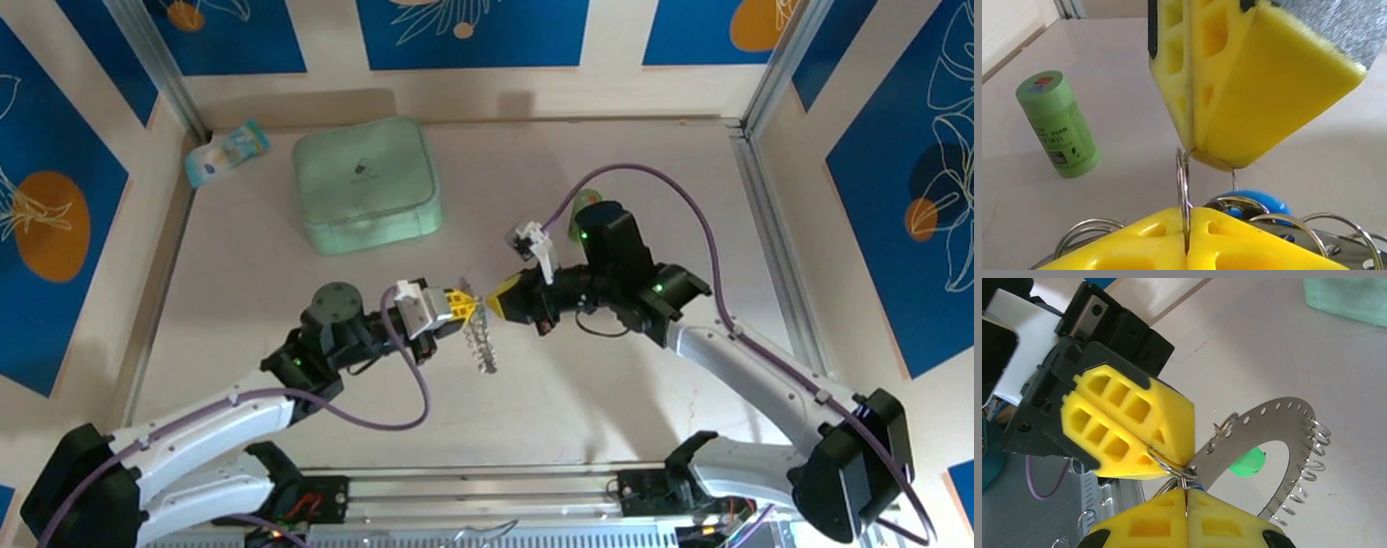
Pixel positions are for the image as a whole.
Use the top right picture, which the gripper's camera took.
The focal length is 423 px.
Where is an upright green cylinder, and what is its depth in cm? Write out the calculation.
Location: (1058, 123)
Endpoints: (1035, 75), (1084, 174)
Size in the image = sqrt((1084 - 1035)^2 + (174 - 75)^2) = 110 px
True size: about 11.6 cm
Depth = focal length * true size / size in the image = 423 * 11.6 / 110 = 44.6 cm
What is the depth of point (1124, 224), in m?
0.381
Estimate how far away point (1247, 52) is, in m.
0.086
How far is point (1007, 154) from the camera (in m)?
0.507
